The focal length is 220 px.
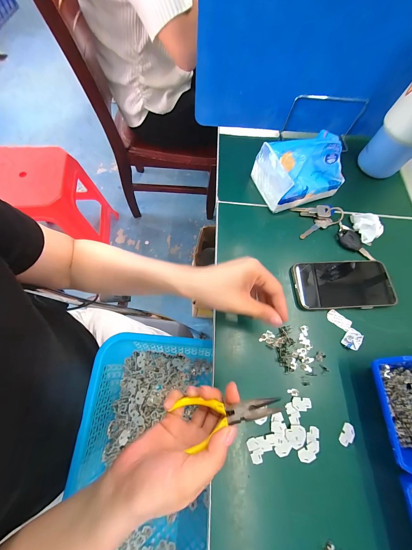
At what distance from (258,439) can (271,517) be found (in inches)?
2.96

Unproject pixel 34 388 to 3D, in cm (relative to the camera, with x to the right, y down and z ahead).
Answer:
(-20.3, 13.4, 25.4)

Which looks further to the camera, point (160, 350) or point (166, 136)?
point (166, 136)

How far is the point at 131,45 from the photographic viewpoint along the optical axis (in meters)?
0.582

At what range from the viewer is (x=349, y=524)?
24.7 cm

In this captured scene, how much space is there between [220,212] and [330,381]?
0.329 m

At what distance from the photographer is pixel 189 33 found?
0.453 meters

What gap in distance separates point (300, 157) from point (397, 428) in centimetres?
39.6

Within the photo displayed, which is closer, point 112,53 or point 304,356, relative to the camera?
point 304,356

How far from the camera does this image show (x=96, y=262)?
0.302 m

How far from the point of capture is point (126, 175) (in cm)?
95.2

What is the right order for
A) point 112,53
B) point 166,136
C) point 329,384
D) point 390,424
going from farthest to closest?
point 166,136 → point 112,53 → point 329,384 → point 390,424

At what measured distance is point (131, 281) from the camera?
305 mm

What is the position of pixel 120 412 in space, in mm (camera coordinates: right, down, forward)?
(-146, 236, 369)

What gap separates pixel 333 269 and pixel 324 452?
0.259 metres

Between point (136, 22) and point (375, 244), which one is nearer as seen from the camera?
point (375, 244)

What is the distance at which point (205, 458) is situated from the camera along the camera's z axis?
0.182 m

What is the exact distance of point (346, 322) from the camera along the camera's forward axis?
33.4 cm

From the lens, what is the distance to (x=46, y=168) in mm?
769

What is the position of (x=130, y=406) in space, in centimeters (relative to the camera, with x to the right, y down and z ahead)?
(-13.2, 22.8, 37.4)

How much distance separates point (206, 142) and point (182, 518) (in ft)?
3.253

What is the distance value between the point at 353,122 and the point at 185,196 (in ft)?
2.822

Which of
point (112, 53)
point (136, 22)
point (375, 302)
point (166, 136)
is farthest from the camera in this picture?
point (166, 136)
